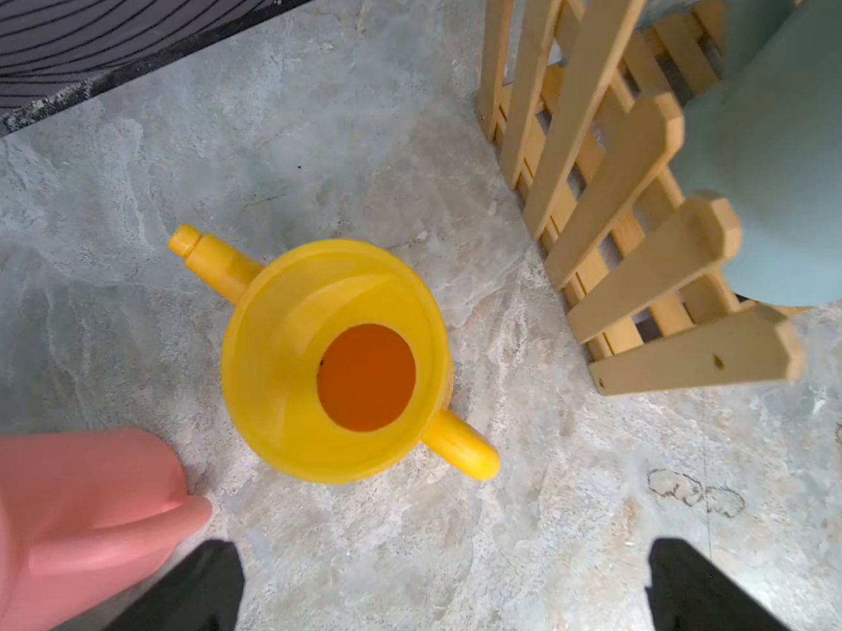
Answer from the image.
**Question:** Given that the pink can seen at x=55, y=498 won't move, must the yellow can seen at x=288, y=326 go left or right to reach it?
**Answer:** left

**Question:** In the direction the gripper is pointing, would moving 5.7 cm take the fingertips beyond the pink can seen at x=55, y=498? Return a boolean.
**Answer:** False

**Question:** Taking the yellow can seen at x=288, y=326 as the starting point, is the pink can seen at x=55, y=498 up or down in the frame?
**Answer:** down

